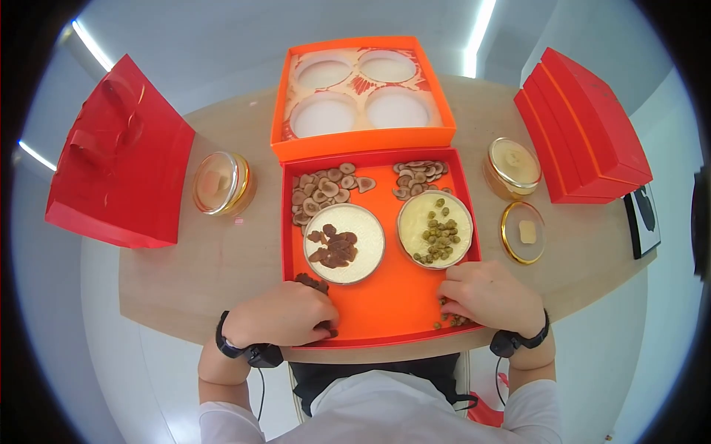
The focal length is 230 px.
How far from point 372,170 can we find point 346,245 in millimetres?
144

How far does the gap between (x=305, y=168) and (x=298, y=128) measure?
7.9 centimetres

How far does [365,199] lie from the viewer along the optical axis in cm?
37.3

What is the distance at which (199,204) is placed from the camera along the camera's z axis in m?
0.347

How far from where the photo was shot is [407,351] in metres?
0.308

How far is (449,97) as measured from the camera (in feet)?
1.397

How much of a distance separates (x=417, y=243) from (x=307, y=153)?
0.222 m

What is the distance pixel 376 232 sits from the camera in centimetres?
32.4

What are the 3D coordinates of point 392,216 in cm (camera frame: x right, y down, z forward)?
(5.1, -1.0, 36.8)

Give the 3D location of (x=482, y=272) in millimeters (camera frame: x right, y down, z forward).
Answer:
(150, 61, 247)

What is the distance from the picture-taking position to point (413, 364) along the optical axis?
43.1 centimetres

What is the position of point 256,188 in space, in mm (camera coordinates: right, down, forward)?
(-194, -64, 392)

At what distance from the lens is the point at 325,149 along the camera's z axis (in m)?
0.351

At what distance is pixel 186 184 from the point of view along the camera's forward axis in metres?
0.411

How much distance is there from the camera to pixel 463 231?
1.051 ft

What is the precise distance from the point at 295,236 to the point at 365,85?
29.9 cm

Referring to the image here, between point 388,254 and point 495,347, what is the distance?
8.73 inches
